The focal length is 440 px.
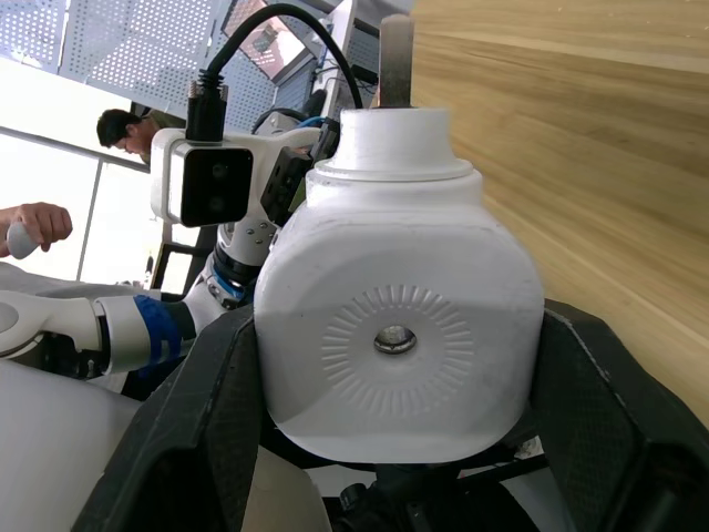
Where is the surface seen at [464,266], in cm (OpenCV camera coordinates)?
(2.0, -0.1, 7.8)

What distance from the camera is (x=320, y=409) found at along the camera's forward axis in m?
0.091

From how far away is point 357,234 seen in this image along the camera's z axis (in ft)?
0.250

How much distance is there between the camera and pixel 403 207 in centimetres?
8.0

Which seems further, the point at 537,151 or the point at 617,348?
the point at 537,151

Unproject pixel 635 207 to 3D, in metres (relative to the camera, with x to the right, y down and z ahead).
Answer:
(0.191, -0.043, 0.291)

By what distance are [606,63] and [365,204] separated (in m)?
0.355

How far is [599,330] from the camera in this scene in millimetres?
75

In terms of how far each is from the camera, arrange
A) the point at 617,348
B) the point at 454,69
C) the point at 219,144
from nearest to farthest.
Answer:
the point at 617,348 → the point at 219,144 → the point at 454,69

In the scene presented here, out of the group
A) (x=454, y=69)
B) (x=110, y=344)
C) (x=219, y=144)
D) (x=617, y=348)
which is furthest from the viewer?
(x=454, y=69)

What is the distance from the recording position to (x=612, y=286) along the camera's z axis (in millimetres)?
296

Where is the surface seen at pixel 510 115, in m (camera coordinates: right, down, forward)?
(0.155, -0.153, 0.425)

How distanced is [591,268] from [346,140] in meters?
0.287

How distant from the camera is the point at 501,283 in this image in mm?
79

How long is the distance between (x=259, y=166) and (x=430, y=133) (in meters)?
0.234

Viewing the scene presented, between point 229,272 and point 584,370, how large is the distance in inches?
13.69

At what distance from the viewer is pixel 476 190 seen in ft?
0.276

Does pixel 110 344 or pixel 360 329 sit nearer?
pixel 360 329

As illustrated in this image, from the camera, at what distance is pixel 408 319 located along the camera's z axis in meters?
0.083

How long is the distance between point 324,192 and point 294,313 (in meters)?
0.024

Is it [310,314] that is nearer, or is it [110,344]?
[310,314]

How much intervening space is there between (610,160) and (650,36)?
9.2 cm

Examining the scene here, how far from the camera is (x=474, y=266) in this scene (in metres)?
0.078
